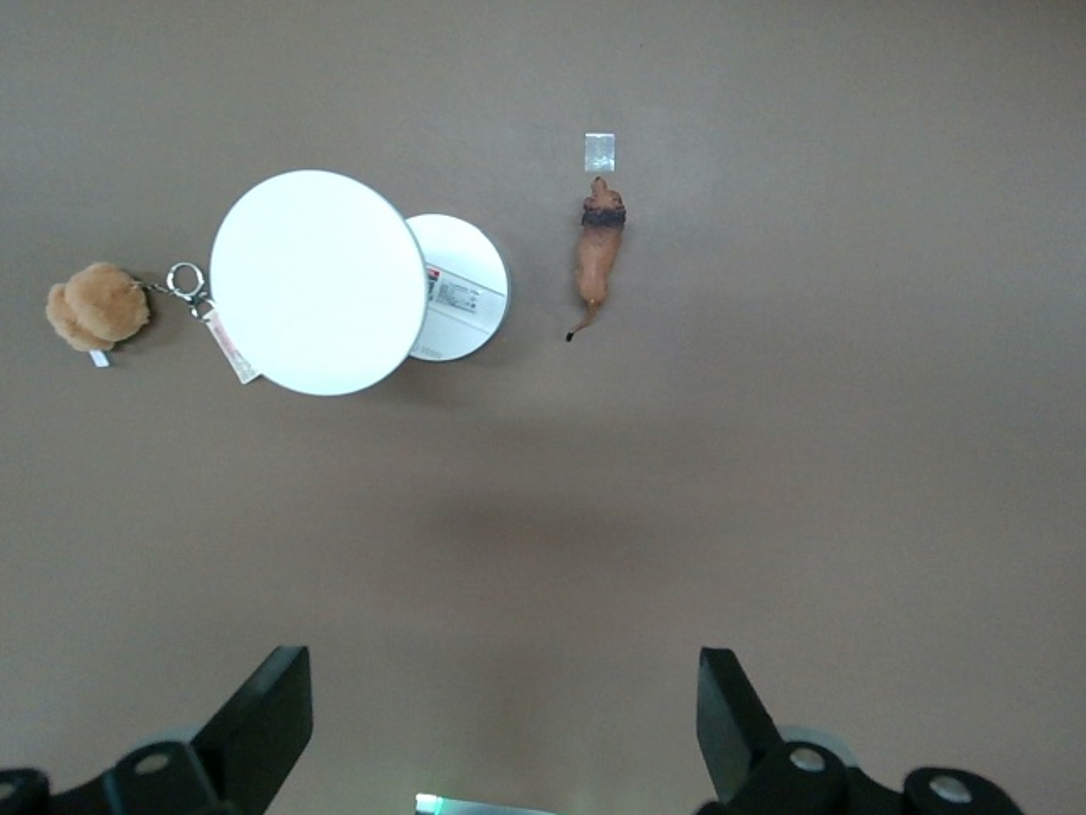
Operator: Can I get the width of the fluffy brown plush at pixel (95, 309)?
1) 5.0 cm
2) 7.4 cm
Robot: 2
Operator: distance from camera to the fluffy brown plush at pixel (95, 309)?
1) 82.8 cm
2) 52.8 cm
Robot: 2
